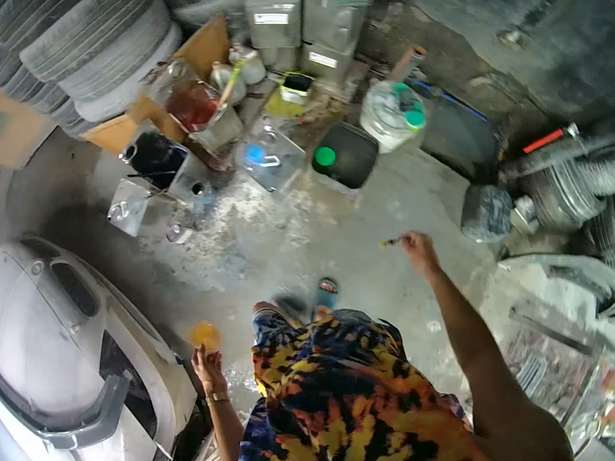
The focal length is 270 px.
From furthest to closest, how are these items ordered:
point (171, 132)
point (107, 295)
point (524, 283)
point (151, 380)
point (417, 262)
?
point (524, 283) > point (171, 132) > point (107, 295) > point (151, 380) > point (417, 262)

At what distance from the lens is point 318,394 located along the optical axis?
0.336 meters

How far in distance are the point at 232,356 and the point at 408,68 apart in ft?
6.276

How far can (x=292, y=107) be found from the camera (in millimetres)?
1409

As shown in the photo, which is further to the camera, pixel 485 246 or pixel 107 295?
pixel 485 246

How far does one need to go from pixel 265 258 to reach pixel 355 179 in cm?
63.4

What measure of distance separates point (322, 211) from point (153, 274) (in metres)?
1.095

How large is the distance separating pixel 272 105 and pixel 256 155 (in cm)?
53.0

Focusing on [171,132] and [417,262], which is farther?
[171,132]

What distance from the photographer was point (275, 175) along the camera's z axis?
1.169 meters

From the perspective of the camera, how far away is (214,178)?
1.398m

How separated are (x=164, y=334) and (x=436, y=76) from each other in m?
2.528

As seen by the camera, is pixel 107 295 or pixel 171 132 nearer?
pixel 107 295

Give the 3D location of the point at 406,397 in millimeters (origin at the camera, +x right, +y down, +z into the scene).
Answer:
(122, 214, 274)

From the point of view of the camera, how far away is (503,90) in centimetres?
124.1

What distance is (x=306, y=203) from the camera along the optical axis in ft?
4.662

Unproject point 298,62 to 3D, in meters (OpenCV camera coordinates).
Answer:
(-0.060, -0.943, 1.286)

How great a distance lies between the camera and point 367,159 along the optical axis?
138.3 cm

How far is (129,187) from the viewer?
3.716 feet

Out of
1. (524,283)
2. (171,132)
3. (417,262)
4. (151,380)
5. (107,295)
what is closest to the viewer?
(417,262)

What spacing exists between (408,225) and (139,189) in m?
1.481

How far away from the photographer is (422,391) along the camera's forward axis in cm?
26.9

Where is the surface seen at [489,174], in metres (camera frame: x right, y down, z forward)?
(1.193, -0.366, 1.438)
